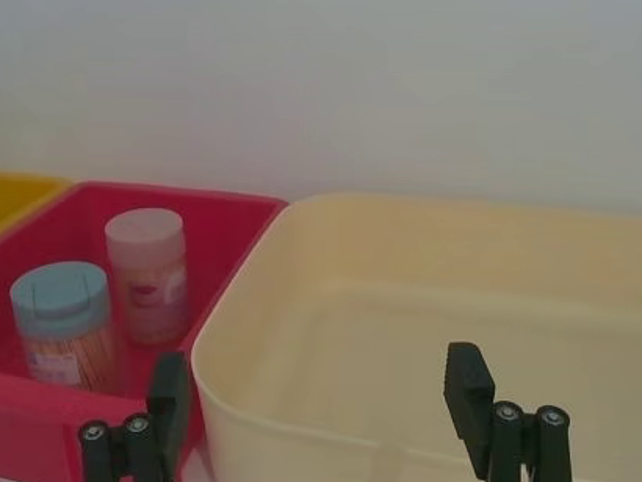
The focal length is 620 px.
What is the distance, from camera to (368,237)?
464 millimetres

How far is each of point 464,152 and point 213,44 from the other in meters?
0.221

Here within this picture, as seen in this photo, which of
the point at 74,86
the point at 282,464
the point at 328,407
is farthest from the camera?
the point at 74,86

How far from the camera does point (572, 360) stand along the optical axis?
0.413 metres

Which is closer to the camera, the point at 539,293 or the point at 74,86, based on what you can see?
the point at 539,293

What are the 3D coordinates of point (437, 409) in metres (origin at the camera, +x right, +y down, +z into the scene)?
(0.069, 0.101, 0.374)

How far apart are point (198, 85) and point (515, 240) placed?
11.15 inches

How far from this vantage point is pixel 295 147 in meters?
0.520

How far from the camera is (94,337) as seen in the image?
0.318m

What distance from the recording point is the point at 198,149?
536 mm

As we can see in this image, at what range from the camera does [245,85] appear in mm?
505

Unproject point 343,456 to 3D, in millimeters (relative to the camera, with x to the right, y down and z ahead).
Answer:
(8, 81, 234)

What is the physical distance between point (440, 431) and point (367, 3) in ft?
1.008

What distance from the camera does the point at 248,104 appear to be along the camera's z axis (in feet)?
1.678

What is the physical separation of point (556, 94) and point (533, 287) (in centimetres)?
14.5

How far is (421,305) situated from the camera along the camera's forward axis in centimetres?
45.7

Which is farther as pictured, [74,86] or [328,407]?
[74,86]

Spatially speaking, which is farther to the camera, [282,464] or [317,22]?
[317,22]

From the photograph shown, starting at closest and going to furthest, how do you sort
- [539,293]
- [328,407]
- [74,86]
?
[328,407] < [539,293] < [74,86]

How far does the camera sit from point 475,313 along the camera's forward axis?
1.481 ft

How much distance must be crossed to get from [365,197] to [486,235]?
0.091 metres

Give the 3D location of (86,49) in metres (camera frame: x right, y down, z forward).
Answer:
(-0.201, -0.165, 0.514)

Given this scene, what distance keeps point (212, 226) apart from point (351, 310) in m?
0.125
